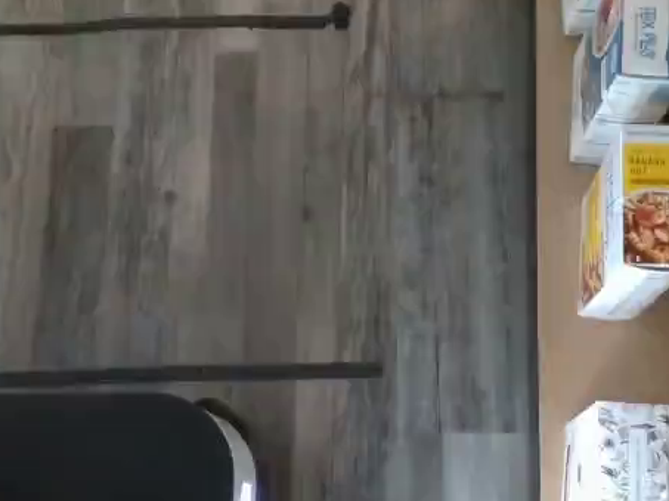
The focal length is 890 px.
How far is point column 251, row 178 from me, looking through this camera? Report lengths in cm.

The camera is 111.6 cm from point column 251, row 178.

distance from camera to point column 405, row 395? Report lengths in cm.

Estimated at 101.9 cm.

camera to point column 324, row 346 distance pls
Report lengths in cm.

Somewhere near 104.6 cm.

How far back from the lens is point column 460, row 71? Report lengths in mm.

Point column 460, row 71 sits about 1130 mm away.

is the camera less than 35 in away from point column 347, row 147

No

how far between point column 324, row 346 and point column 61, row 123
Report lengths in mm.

The distance is about 455 mm.

